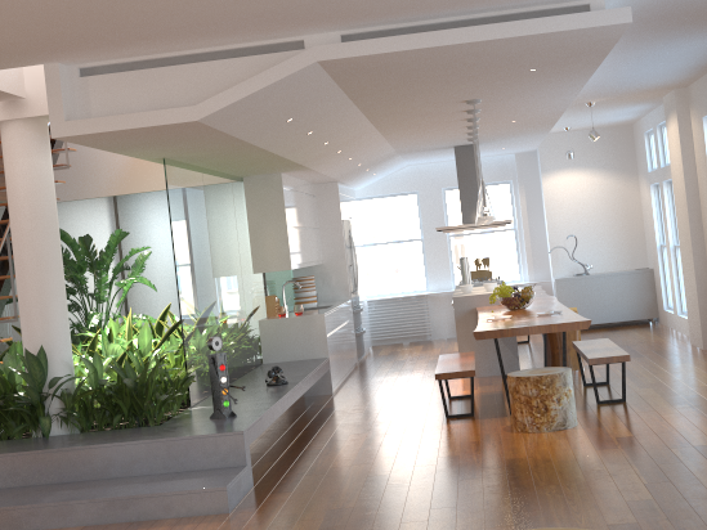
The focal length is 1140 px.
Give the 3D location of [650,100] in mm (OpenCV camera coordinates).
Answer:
(3314, -1829, 12633)

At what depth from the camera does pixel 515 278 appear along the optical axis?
53.8 ft

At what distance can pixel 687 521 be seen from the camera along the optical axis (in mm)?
5317

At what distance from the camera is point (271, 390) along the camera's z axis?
9.18m

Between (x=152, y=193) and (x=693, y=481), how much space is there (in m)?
7.62

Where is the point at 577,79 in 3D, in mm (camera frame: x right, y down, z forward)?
(1703, -1414, 8618)

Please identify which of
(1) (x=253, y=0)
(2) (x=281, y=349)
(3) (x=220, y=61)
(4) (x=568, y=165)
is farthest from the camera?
(4) (x=568, y=165)

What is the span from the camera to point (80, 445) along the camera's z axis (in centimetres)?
731

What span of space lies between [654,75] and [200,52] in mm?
5156

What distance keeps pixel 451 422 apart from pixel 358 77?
2.98 m

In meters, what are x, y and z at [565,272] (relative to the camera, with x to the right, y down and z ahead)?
(2.93, 0.10, 15.71)

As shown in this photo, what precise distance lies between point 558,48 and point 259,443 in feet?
12.8

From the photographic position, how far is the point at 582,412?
8.70 meters

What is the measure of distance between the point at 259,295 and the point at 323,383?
115 centimetres

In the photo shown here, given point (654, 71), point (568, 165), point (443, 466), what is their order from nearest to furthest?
point (443, 466)
point (654, 71)
point (568, 165)

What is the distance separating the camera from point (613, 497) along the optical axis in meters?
5.94

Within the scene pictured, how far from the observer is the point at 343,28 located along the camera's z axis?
21.7 ft

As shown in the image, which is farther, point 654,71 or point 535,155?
point 535,155

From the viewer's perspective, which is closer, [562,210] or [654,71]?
[654,71]

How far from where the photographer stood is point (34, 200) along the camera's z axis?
26.0ft

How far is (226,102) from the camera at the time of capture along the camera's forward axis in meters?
6.61

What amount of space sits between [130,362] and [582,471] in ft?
12.4

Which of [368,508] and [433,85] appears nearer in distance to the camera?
[368,508]
